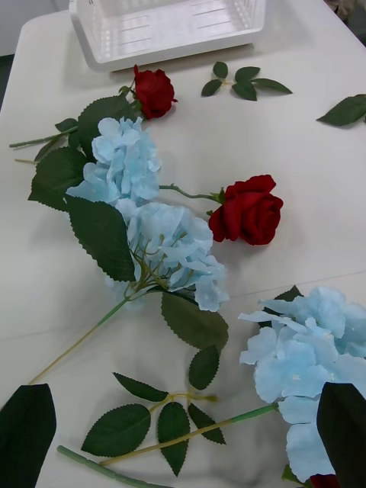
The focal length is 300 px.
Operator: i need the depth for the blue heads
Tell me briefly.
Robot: Estimated at 301 mm.
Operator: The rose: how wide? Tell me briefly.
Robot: Maybe 71 mm.
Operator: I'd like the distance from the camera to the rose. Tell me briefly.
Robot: Depth: 332 mm.
